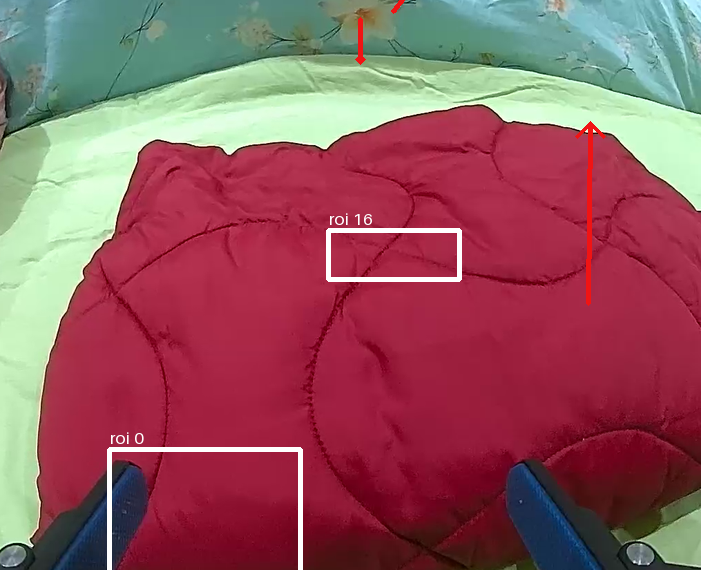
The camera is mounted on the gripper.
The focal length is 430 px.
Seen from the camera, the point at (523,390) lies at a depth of 5.6in.
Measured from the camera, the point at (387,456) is 5.4in away.
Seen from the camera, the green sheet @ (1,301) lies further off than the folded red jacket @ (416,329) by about 5.4in.
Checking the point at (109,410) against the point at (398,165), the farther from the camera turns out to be the point at (398,165).
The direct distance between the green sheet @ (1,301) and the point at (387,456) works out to 14.7in.
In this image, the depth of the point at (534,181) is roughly 9.4in.
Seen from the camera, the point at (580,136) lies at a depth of 11.8in.
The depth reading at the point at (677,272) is 7.4in.
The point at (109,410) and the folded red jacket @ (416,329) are 5.0in apart.
